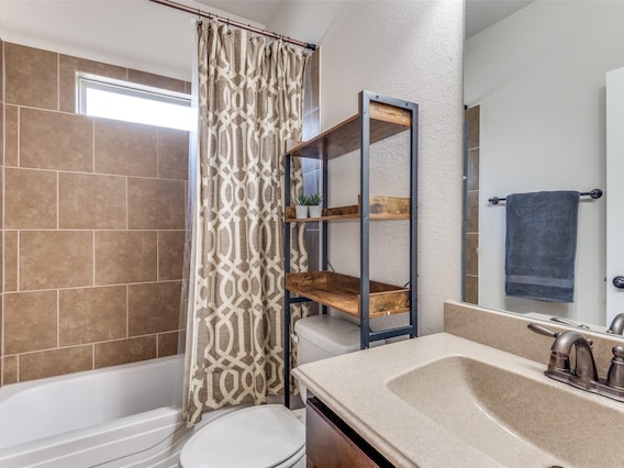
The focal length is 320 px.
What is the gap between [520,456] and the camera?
0.64 m

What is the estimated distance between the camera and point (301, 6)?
1839 millimetres

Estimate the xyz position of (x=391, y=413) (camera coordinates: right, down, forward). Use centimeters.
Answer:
(15, 34, 61)

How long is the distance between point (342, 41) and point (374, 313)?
1.34m

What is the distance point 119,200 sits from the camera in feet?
6.45

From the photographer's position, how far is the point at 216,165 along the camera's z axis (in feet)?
5.08

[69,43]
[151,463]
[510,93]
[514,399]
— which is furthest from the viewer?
[69,43]

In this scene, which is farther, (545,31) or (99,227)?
(99,227)

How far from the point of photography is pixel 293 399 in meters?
1.73

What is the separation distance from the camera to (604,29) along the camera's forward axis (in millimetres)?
747

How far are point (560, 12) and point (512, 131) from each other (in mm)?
295

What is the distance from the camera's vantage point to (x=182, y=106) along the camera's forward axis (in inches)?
86.7

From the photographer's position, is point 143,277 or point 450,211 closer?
point 450,211

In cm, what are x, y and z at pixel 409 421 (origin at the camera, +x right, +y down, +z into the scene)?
(18, 34, 58)

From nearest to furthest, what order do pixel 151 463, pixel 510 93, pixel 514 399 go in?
1. pixel 514 399
2. pixel 510 93
3. pixel 151 463

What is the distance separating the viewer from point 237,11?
7.03 feet

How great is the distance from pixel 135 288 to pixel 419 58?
6.45 ft

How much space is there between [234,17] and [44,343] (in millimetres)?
2322

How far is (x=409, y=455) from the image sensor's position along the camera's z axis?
0.50m

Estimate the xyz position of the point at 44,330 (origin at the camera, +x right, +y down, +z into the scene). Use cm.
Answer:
(-149, 54, 181)

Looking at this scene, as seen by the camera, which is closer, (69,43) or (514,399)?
(514,399)

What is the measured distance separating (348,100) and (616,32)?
1003 mm

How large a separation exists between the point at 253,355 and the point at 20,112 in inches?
70.1
